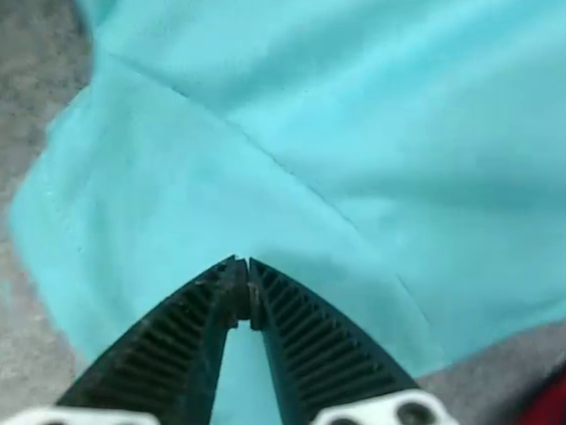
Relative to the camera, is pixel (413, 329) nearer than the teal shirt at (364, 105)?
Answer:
No
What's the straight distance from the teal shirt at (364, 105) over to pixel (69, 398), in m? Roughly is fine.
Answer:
0.10 metres
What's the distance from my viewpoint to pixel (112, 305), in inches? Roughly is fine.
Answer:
6 inches
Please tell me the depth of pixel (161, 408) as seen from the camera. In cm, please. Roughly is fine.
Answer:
8 centimetres
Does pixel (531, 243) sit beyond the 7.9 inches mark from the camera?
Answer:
No
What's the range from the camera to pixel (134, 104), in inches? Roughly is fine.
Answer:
5 inches
